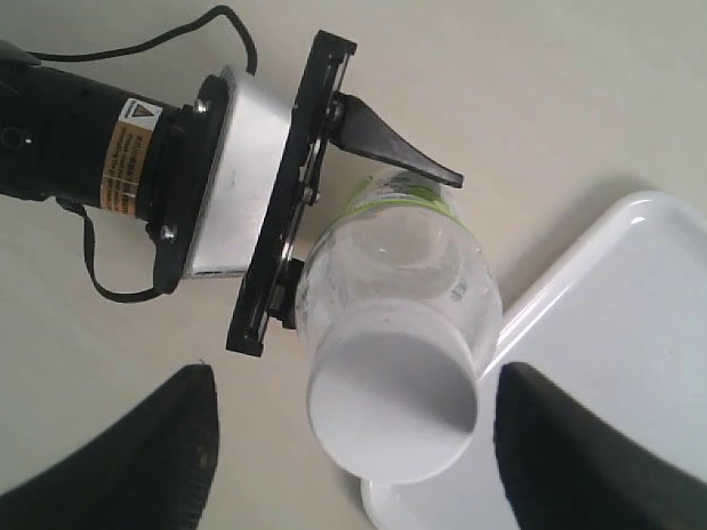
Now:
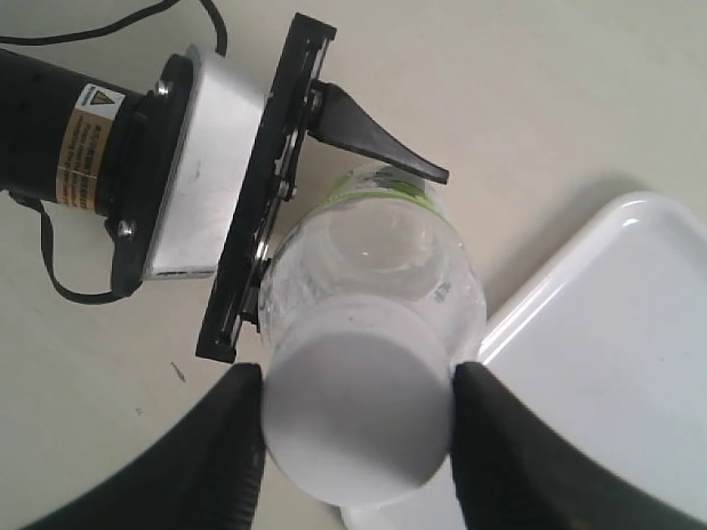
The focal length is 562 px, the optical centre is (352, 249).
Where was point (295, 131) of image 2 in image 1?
[318, 140]
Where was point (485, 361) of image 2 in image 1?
[498, 355]
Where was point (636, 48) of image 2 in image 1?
[642, 56]
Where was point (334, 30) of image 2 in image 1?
[354, 45]
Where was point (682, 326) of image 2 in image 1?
[688, 321]
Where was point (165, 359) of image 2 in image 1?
[196, 353]
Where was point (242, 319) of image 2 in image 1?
[269, 315]
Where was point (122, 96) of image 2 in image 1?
[160, 109]
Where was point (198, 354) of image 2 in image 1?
[228, 348]
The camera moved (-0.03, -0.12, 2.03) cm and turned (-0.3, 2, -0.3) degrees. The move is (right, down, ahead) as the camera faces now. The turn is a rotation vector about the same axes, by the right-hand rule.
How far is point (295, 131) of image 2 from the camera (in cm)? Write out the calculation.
Match in image 1: (318, 140)
Lens distortion: small
Without the rotation = (318, 140) rotated by (0.3, -2, 0.3) degrees = (299, 136)
Shift in y = 136 - 131 = 5 px, too small to triangulate
Estimated depth ≈ 24.7 cm
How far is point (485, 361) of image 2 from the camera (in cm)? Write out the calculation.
Match in image 1: (498, 355)
Lens distortion: small
Without the rotation = (498, 355) rotated by (0.3, -2, 0.3) degrees = (477, 352)
Shift in y = 352 - 361 = -9 px, too small to triangulate
Estimated depth ≈ 32.3 cm
